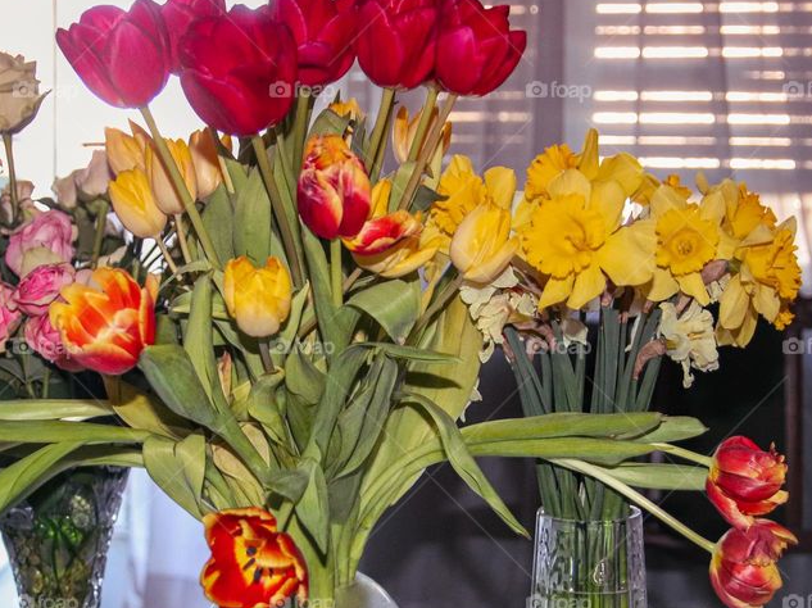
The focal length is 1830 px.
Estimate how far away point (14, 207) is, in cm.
142.8
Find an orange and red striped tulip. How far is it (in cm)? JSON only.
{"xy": [249, 567], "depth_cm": 107.4}
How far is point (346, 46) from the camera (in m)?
1.141
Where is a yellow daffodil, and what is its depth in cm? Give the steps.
Pixel: (583, 241)
Opposite edges: (562, 172), (598, 295)
Size in the image = sqrt((598 - 562)**2 + (295 - 172)**2) = 128 px
Physical size ~ 8.4 cm
Distance from the camera = focal length * physical size / size in the image = 1830 * 8.4 / 128 = 120.1 cm
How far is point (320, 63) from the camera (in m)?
1.128
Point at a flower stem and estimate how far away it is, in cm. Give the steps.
Pixel: (181, 187)
Opposite edges: (143, 107), (218, 268)
Size in the image = sqrt((218 - 143)**2 + (268 - 107)**2) = 178 px
Physical size ~ 11.7 cm
Distance from the camera = focal length * physical size / size in the image = 1830 * 11.7 / 178 = 120.3 cm
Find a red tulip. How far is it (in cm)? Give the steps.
Pixel: (239, 71)
Opposite edges: (226, 13), (253, 134)
Size in the image = sqrt((253 - 226)**2 + (134 - 13)**2) = 124 px
Physical size ~ 7.4 cm
Distance from the camera = focal length * physical size / size in the image = 1830 * 7.4 / 124 = 109.2 cm
